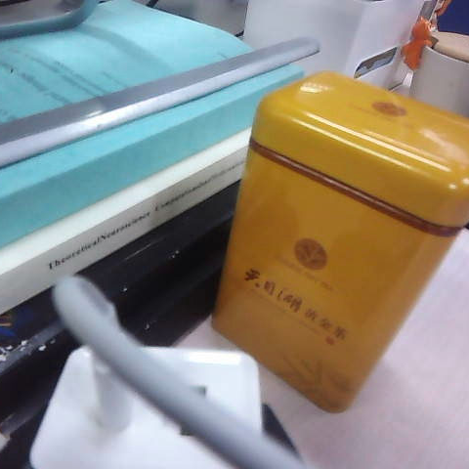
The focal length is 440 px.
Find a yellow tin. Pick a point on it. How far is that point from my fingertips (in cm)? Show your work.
Where the fingertips would meet: pixel (154, 413), depth ~ 9.5 cm
Yellow tin: pixel (363, 181), depth ~ 14.9 cm
Forward = object depth - fingertip depth = 14.9 - 9.5 = 5.4 cm
Right of the fingertips ~ 6.5 cm
Down from the fingertips ~ -5.6 cm
Total distance = sqrt(forward**2 + right**2 + down**2) = sqrt(5.4**2 + 6.5**2 + (-5.6)**2) = 10.1 cm
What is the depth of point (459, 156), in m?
0.141
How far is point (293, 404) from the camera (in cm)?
21.5
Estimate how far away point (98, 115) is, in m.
0.202
